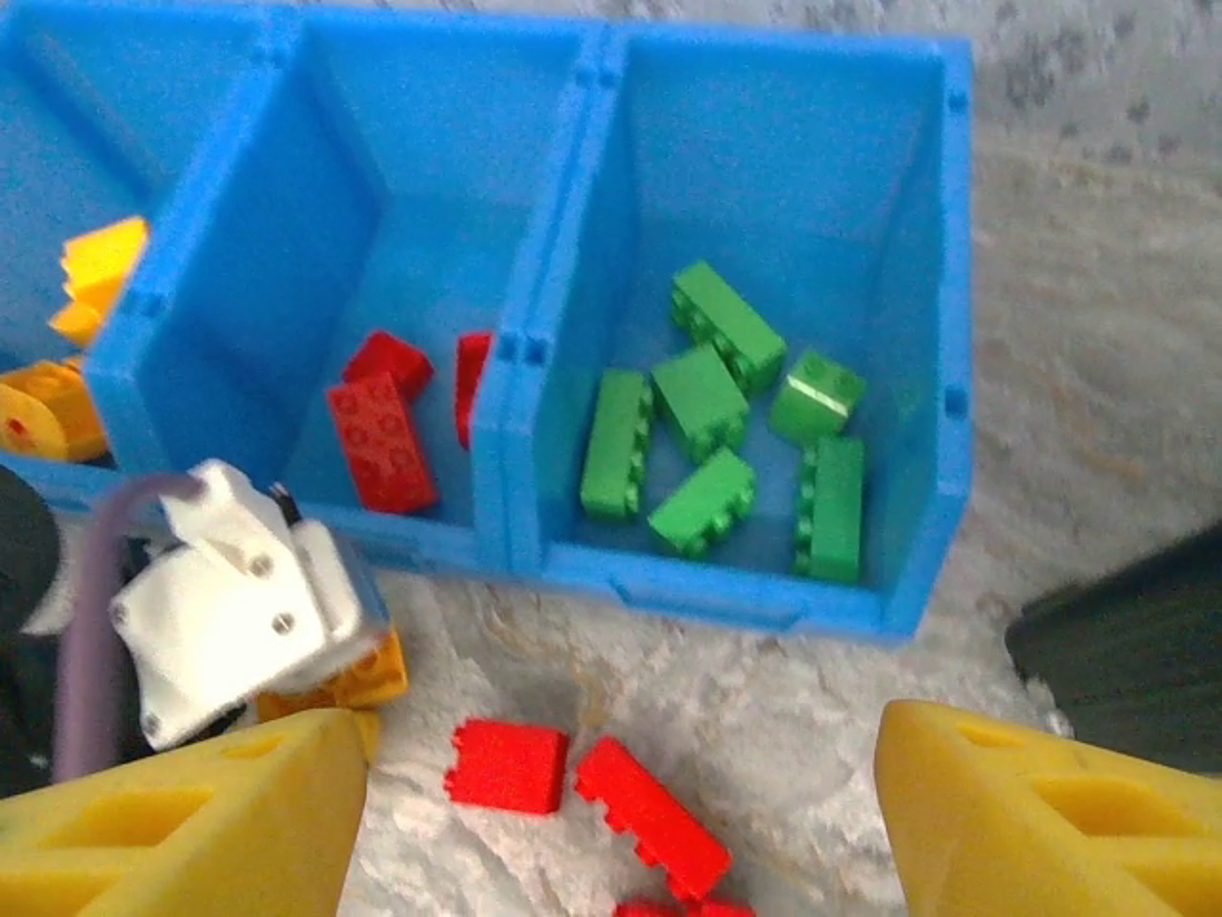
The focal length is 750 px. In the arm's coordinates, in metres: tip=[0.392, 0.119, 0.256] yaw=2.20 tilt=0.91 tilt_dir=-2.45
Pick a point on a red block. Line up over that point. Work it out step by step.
Red block: pixel (510, 763)
Going straight down, the gripper lands at: (662, 799)
Gap right in the picture ≈ -0.058 m
Gap up in the picture ≈ 0.014 m
Picture right, in the arm's axes = (cos(yaw), sin(yaw)) = (cos(2.20), sin(2.20)) = (-0.589, 0.808)
Picture up, in the arm's axes = (-sin(yaw), cos(yaw)) = (-0.808, -0.589)
Move = gap right × picture right + gap up × picture up = -0.058 × (-0.589, 0.808) + 0.014 × (-0.808, -0.589) = (0.023, -0.055) m
Goal = tip + move = (0.392, 0.119) + (0.023, -0.055) = (0.415, 0.064) m
Length of the move = √(0.023² + (-0.055)²) = 0.060 m
Already lined up (within 0.02 m)? 0.060 ≥ 0.02, so no
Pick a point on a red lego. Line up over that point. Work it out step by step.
Red lego: pixel (379, 440)
Going straight down, the gripper lands at: (662, 799)
Gap right in the picture ≈ -0.125 m
Gap up in the picture ≈ 0.154 m
Picture right, in the arm's axes = (cos(yaw), sin(yaw)) = (cos(2.20), sin(2.20)) = (-0.589, 0.808)
Picture up, in the arm's axes = (-sin(yaw), cos(yaw)) = (-0.808, -0.589)
Move = gap right × picture right + gap up × picture up = -0.125 × (-0.589, 0.808) + 0.154 × (-0.808, -0.589) = (-0.051, -0.192) m
Goal = tip + move = (0.392, 0.119) + (-0.051, -0.192) = (0.341, -0.073) m
Length of the move = √((-0.051)² + (-0.192)²) = 0.199 m
Already lined up (within 0.02 m)? 0.199 ≥ 0.02, so no
